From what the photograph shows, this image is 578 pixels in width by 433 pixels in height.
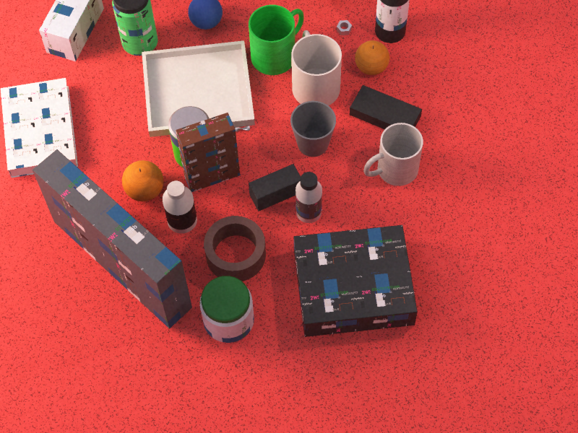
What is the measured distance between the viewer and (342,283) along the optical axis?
2.021m

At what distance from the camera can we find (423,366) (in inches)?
79.37

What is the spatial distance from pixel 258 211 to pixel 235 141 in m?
0.148

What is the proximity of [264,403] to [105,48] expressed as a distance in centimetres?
78.5

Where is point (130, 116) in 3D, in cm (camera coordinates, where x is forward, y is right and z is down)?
(225.0, -29.8, -18.8)

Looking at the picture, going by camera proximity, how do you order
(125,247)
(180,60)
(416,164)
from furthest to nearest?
(180,60)
(416,164)
(125,247)

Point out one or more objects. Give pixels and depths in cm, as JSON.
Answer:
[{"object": "cup", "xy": [313, 127], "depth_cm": 221.8}, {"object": "book", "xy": [37, 124], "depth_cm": 221.1}]

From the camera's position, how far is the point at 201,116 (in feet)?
6.951

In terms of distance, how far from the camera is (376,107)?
2219mm

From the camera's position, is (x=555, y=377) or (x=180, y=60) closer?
(x=555, y=377)

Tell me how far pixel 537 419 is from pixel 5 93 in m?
1.132

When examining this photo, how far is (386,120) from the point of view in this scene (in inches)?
86.87

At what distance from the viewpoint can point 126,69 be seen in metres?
2.299

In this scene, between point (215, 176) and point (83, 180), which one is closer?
point (83, 180)

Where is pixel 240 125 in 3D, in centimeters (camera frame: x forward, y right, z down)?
(223.2, -9.0, -17.1)

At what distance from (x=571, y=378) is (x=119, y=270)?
2.559 ft

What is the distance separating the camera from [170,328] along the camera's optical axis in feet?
6.738

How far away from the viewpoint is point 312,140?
212.8cm
